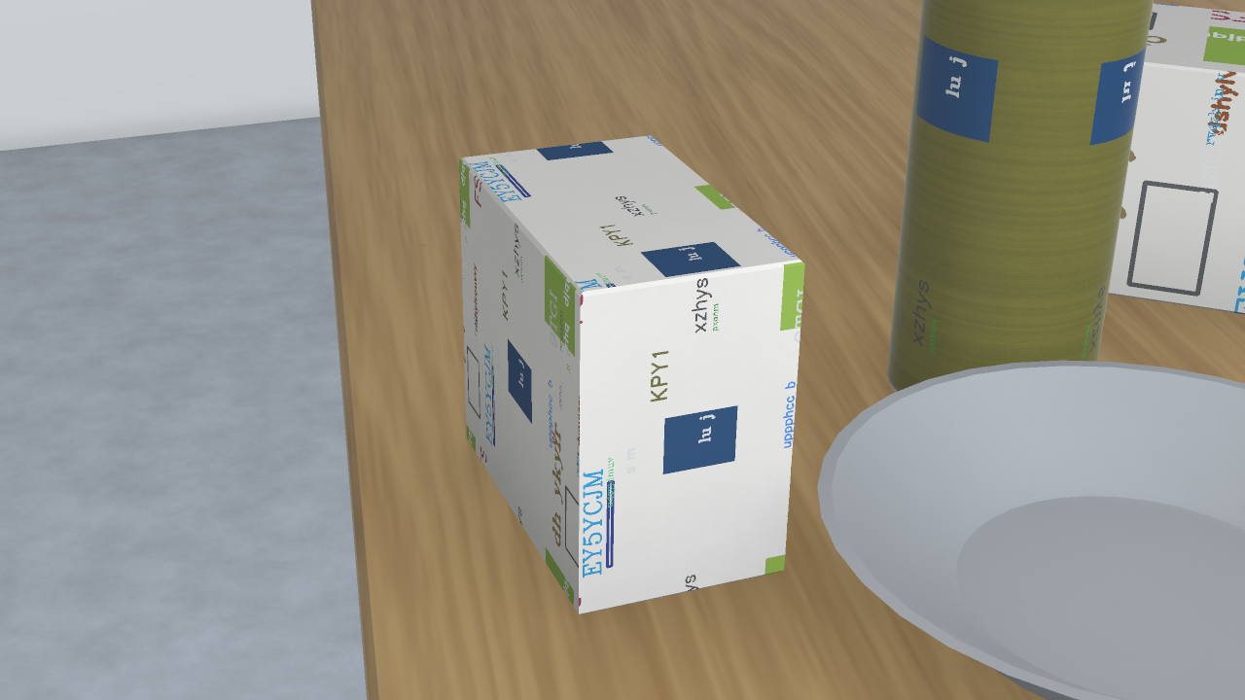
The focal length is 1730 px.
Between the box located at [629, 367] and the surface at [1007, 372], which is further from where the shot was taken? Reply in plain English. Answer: Ranking the surface at [1007, 372] and the box located at [629, 367] by depth, the farther comes out as the surface at [1007, 372].
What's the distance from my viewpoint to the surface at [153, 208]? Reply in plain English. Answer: From where the picture was taken, the surface at [153, 208] is about 260.7 cm away.
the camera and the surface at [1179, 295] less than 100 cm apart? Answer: Yes
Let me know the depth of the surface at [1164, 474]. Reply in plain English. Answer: The surface at [1164, 474] is at a depth of 40.7 cm.
